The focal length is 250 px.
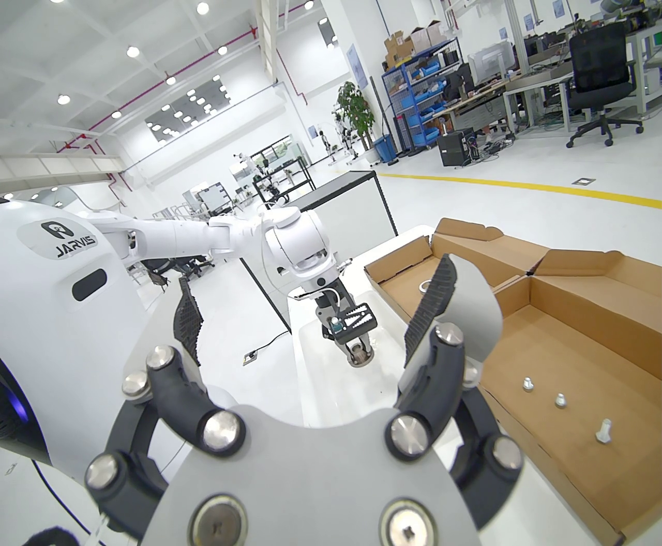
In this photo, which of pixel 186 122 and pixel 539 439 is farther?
pixel 186 122

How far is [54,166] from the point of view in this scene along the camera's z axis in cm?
470.3

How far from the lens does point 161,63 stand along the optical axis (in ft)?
17.046

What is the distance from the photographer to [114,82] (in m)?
4.768

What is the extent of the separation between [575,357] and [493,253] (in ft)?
0.877

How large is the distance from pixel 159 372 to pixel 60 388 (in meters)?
0.336

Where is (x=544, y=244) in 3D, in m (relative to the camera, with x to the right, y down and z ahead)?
(1.458, -0.127, 1.521)

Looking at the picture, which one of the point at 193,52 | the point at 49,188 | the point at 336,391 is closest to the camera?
the point at 336,391

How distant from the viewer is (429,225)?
2470 millimetres

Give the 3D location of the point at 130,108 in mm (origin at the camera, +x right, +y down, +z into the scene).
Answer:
(-4544, -3764, 5768)

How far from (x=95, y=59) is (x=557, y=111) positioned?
296.09 inches

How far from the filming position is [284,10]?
5.382m

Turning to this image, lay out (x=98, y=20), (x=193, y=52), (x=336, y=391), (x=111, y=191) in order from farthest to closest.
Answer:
(x=111, y=191), (x=193, y=52), (x=98, y=20), (x=336, y=391)

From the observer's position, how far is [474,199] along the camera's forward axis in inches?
97.07

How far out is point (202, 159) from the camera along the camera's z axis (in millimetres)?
6238

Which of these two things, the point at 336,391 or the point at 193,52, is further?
the point at 193,52

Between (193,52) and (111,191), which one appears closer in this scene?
(193,52)

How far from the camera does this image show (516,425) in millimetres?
287

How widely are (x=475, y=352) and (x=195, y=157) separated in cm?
742.0

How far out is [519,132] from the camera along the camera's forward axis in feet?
11.105

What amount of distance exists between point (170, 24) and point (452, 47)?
530.1 centimetres

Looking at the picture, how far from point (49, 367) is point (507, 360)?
2.055 feet

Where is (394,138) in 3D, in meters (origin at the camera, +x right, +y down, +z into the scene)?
(1.521, -2.556, 4.955)
